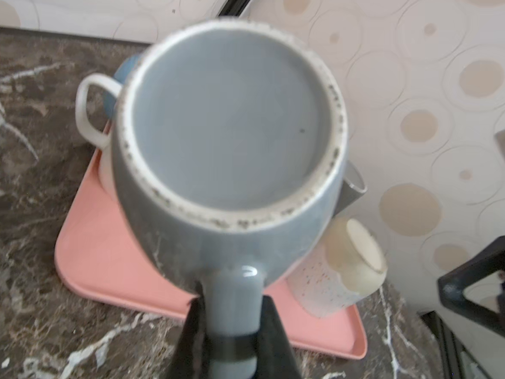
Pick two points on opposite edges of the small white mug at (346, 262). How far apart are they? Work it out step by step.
Real size ~ 11.6 cm
Edges: (303, 306), (372, 237)
Apparent size = sqrt((372 - 303)**2 + (306 - 237)**2) = 98 px
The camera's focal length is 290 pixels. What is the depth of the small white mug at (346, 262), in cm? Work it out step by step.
Depth = focal length * real size / apparent size = 290 * 11.6 / 98 = 34.3 cm
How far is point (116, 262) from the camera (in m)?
0.24
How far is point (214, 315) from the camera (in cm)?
7.0
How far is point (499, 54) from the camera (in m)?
0.46
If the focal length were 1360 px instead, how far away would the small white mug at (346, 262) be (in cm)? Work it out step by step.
Depth = focal length * real size / apparent size = 1360 * 11.6 / 98 = 161.0 cm
